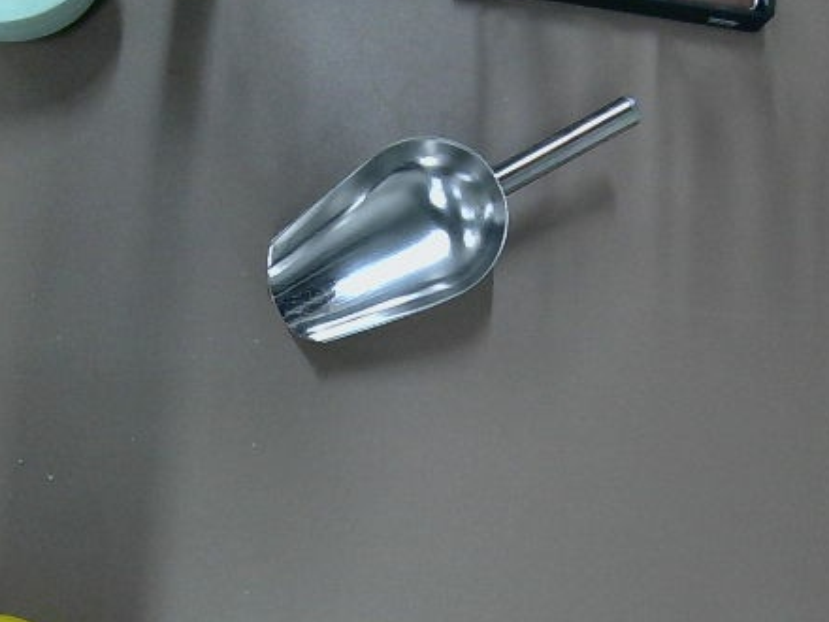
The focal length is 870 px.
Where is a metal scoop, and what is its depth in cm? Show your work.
Position in the image: (392, 236)
Endpoints: (271, 297), (640, 112)
Size in pixels = √((640 - 271)² + (297 - 112)²) = 413 px
Real size ≈ 24.1 cm
Depth = focal length · real size / size in pixels = 870 · 24.1 / 413 = 50.8 cm
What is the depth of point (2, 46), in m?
0.54
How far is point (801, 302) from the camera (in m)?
0.56
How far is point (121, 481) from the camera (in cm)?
50.9
